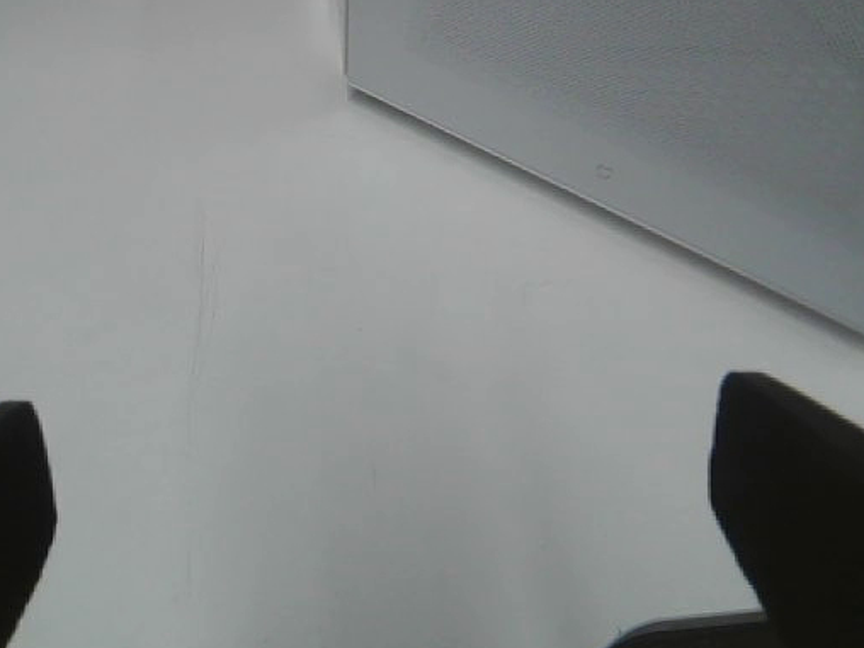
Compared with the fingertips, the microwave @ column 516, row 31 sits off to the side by seven centimetres right.
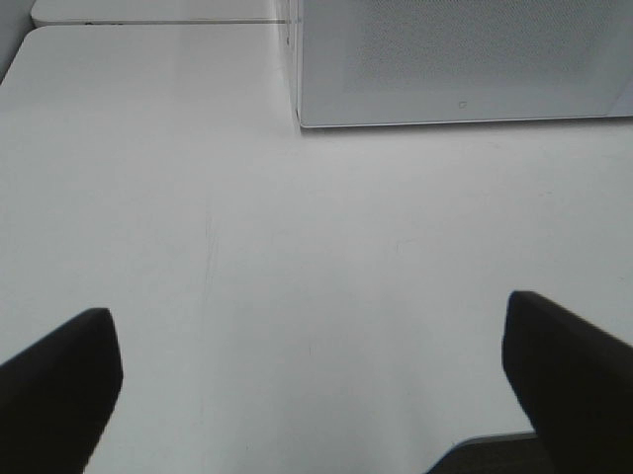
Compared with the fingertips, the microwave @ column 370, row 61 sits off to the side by six centimetres right.
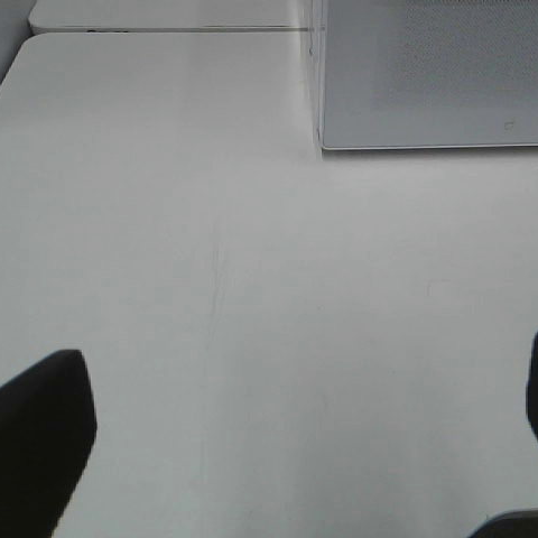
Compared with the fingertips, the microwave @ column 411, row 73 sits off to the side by nine centimetres right.
